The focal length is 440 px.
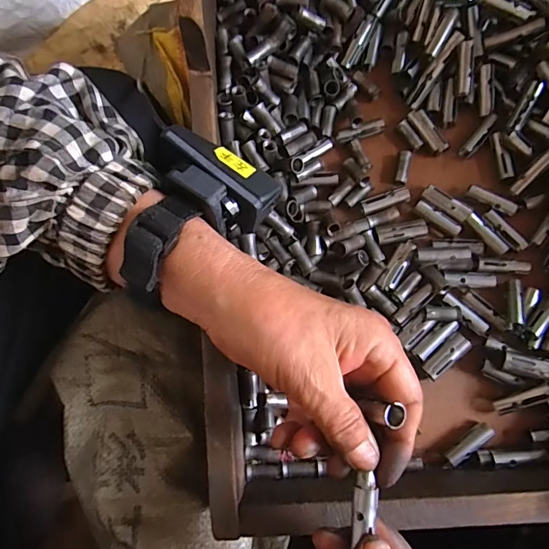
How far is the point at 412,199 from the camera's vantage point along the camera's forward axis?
340 millimetres

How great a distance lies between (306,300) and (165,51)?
0.277 metres

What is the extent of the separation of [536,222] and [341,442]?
23.7 cm

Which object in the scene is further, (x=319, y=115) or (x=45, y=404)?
(x=45, y=404)

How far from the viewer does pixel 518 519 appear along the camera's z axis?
0.831 feet

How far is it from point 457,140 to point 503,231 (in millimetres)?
81

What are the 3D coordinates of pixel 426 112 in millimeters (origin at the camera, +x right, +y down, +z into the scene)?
(117, -125, 342)

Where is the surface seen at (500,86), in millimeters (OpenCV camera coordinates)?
(174, -144, 341)

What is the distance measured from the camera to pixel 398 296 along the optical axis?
0.322 metres

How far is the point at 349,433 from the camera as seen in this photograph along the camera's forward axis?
20.7 centimetres

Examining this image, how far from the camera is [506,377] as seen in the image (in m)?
0.307

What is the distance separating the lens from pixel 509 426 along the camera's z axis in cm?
31.1

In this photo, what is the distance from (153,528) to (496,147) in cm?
36.8

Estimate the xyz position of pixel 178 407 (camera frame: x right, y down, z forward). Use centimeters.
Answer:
(-7.1, 9.7, 32.5)

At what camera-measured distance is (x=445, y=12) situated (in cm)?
33.1

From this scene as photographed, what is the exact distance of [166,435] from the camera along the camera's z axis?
32.3cm

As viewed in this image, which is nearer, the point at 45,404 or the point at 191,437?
the point at 191,437

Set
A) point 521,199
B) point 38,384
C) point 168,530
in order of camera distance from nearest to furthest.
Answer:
point 168,530
point 521,199
point 38,384

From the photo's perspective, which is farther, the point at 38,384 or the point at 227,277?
the point at 38,384

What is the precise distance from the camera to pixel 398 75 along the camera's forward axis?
1.142ft

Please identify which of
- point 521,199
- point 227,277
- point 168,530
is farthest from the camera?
point 521,199

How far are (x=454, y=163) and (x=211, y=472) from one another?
28.2 centimetres

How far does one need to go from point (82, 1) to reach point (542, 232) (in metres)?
0.567
